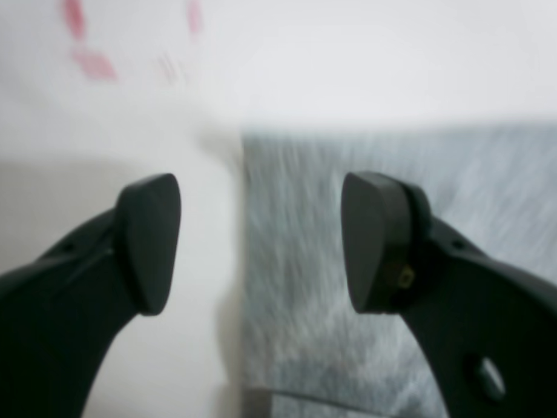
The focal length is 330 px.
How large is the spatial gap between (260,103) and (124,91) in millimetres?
92

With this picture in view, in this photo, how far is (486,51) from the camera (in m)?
0.21

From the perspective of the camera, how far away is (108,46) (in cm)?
22.3

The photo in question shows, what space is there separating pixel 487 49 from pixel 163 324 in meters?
0.27

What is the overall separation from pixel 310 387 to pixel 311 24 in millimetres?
231

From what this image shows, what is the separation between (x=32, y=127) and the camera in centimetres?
21.7

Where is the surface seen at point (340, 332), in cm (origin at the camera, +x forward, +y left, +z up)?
(20.1, -3.8, -7.6)

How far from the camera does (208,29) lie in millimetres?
222

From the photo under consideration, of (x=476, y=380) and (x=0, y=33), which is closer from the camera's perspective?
(x=476, y=380)

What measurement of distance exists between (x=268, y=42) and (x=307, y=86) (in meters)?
0.04

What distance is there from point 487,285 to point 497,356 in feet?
0.04

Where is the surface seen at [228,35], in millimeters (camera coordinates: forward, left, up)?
(221, 34, 116)

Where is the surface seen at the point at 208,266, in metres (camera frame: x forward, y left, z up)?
(0.208, 0.045, -0.037)

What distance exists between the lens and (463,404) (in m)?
0.07

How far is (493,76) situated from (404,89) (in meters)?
0.06

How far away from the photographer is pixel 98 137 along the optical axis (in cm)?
21.5

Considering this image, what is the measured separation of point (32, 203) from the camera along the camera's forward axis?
212 mm

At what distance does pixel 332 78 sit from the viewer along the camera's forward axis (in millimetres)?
215

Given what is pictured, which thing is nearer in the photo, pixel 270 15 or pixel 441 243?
pixel 441 243

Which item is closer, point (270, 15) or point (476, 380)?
point (476, 380)

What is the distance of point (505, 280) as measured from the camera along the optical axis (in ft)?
0.20
